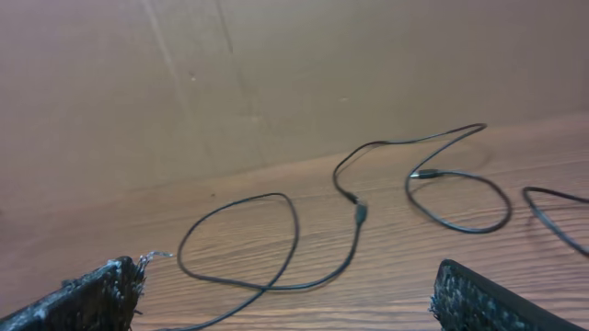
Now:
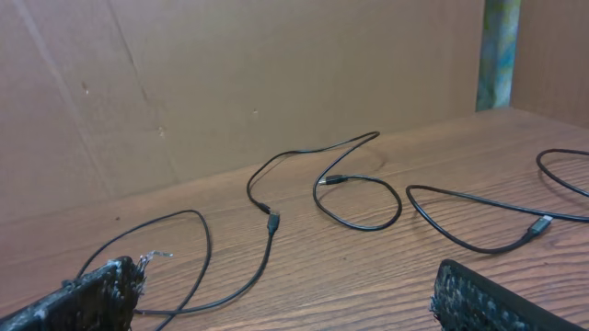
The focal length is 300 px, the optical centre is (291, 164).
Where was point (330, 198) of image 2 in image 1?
[424, 193]
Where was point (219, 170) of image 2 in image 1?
[305, 157]
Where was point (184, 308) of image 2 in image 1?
[274, 285]
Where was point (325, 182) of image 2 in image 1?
[418, 176]
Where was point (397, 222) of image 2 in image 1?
[506, 227]
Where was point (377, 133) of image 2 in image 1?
[483, 126]
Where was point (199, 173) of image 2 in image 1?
[286, 158]
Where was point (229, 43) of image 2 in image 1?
[324, 29]
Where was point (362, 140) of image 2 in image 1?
[464, 132]
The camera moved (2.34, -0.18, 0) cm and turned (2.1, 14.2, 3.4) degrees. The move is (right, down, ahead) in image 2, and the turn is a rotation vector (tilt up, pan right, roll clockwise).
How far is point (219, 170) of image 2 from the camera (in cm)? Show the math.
In image 1: (305, 157)
Lens distortion: small
Corrected for the turn = (305, 157) rotated by (-2.1, -14.2, -3.4) degrees = (230, 169)
Disparity in x = 230 − 219 = 11 px
Pixels from centre = 230 − 291 = -61 px
Depth = (focal length × move right − pixels from centre × move ahead) / disparity = (300 × 2.34 − (-61) × 0) / 11 = (702 − 0) / 11 = 702 / 11 = 63.8 cm
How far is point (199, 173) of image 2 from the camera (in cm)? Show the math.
In image 1: (286, 158)
Lens distortion: small
Corrected for the turn = (286, 158) rotated by (-2.1, -14.2, -3.4) degrees = (210, 172)
Disparity in x = 210 − 199 = 11 px
Pixels from centre = 210 − 291 = -81 px
Depth = (focal length × move right − pixels from centre × move ahead) / disparity = (300 × 2.34 − (-81) × 0) / 11 = (702 − 0) / 11 = 702 / 11 = 63.8 cm
